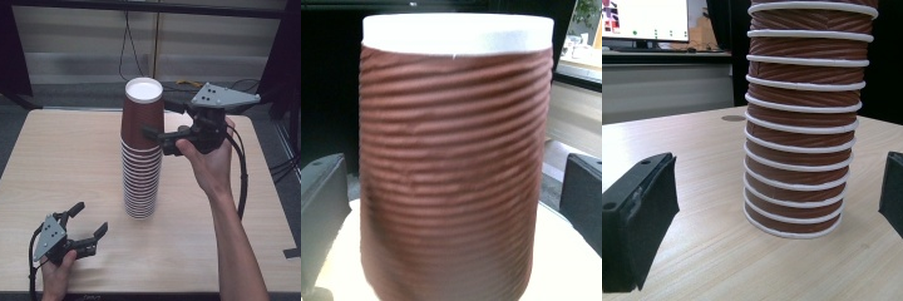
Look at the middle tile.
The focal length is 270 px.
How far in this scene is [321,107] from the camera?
3.926ft

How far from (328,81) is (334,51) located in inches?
5.25

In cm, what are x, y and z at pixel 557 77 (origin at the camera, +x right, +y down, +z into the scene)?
(48.1, -33.6, 128.5)

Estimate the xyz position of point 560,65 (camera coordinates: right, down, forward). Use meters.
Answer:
(0.578, -0.455, 1.508)

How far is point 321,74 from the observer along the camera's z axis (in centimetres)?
113.5

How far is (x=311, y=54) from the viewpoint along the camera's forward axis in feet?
3.534

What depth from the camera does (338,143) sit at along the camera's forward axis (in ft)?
4.345

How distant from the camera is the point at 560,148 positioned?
178.6 centimetres

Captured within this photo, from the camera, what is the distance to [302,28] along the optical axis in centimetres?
101.8

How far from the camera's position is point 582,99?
157.9 cm

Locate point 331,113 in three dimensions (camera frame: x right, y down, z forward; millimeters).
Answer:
(-563, -174, 1238)

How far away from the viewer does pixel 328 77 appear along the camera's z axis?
1155mm

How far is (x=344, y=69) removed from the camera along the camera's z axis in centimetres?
118.0
